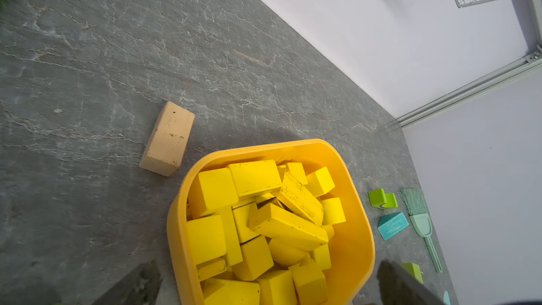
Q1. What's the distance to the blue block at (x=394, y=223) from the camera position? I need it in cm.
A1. 44.3

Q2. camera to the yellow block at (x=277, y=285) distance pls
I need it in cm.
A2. 22.1

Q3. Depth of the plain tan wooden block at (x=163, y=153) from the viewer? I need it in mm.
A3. 202

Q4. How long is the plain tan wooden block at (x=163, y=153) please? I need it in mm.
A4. 64

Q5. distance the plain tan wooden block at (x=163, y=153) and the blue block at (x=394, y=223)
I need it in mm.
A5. 443

